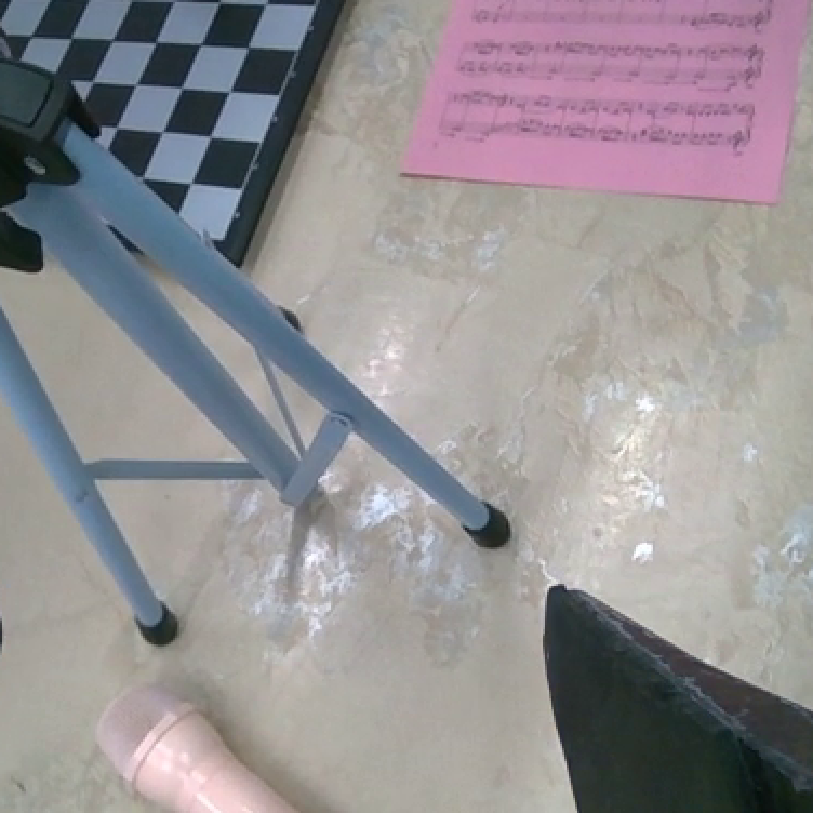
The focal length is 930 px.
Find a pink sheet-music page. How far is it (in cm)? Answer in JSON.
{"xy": [625, 29], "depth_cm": 55.6}
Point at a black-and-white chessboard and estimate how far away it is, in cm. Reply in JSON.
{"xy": [193, 68], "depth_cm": 61.3}
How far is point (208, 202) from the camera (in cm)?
56.9
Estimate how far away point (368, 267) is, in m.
0.545
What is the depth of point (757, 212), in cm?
49.1
